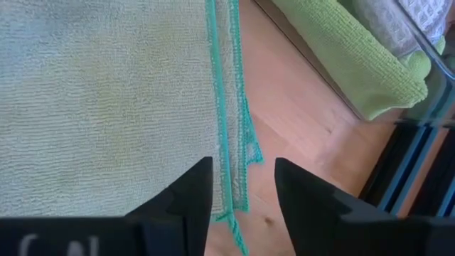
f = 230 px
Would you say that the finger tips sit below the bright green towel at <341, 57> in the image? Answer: Yes.
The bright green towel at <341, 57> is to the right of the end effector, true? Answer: Yes.
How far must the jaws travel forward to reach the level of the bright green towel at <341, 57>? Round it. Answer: 8 cm.
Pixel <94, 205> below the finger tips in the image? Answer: Yes.
